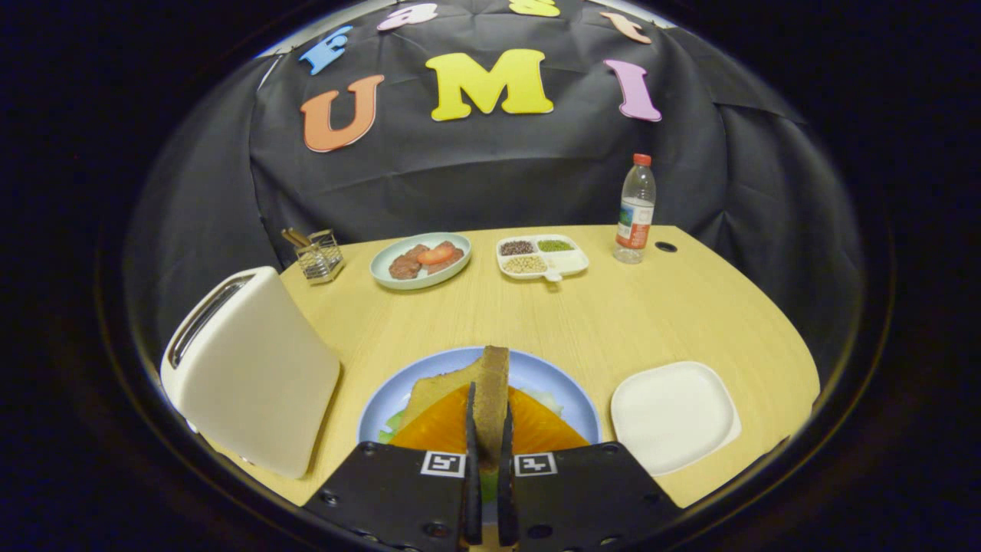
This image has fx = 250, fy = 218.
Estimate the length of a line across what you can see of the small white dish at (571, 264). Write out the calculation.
Real span ≈ 16.9 cm
Edge pixels: (497, 258), (587, 258)
Apparent span = 587 - 497 = 90 px
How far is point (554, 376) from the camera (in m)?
0.206
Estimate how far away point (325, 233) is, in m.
0.464
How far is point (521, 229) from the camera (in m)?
0.625
